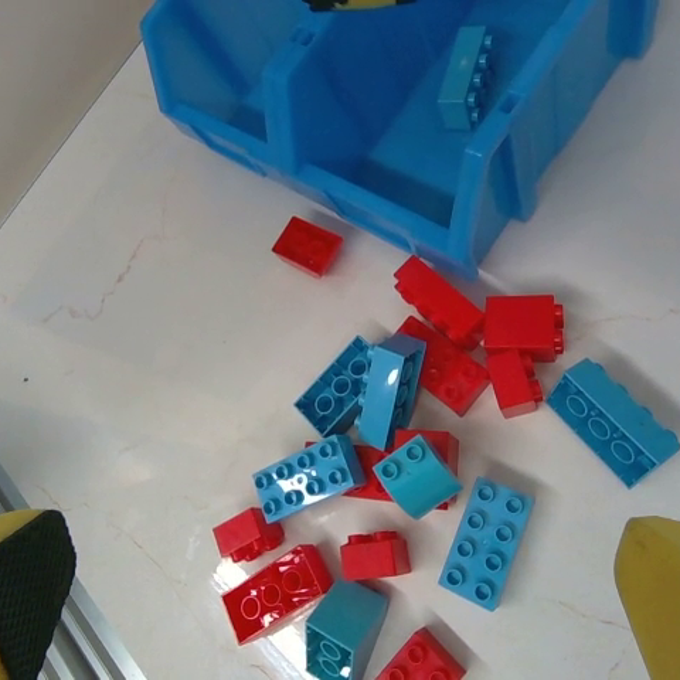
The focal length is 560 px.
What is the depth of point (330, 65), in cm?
36.5
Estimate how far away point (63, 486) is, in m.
0.45
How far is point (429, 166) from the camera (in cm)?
40.9
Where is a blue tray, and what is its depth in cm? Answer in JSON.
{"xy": [318, 99], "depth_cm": 37.2}
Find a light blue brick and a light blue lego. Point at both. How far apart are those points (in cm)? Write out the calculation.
Light blue brick: at (318, 473), depth ≈ 32.6 cm
Light blue lego: at (616, 428), depth ≈ 29.0 cm
Offset across the image ≈ 16.1 cm
Depth offset = 32.6 - 29.0 = 3.6 cm
Straight-line distance = √(offset across the image² + depth offset²) = √(16.1² + 3.6²) = 16.5 cm
